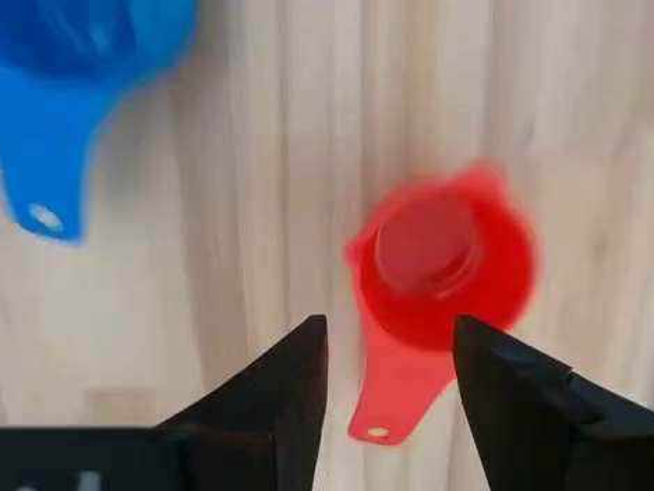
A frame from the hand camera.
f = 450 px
Operator: Reading the picture as a north-up map, is the dark blue measuring cup at (57, 53) further north than the red cup at (438, 253)?
Robot: yes
Operator: Which direction word would mislead someone about where the red cup at (438, 253) is relative to the dark blue measuring cup at (57, 53), left or right?
Robot: left
Operator: If the aim is to nudge the dark blue measuring cup at (57, 53) so it ends up further from the red cup at (438, 253), should the gripper contact the dark blue measuring cup at (57, 53) on its left or right side from the camera's perspective?
Robot: right
